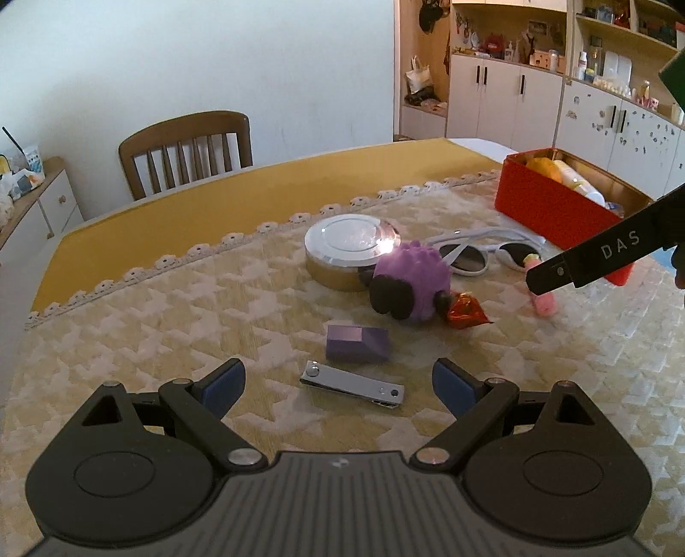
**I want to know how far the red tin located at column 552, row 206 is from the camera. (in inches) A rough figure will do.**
Estimated at 11in.

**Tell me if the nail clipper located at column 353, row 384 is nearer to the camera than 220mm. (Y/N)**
Y.

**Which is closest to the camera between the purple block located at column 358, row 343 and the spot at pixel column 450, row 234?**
The purple block located at column 358, row 343 is closer to the camera.

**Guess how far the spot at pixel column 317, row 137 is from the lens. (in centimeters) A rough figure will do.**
Around 114cm.

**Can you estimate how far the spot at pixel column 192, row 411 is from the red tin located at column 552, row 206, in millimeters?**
About 341mm apart.

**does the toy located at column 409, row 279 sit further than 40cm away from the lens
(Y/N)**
N.

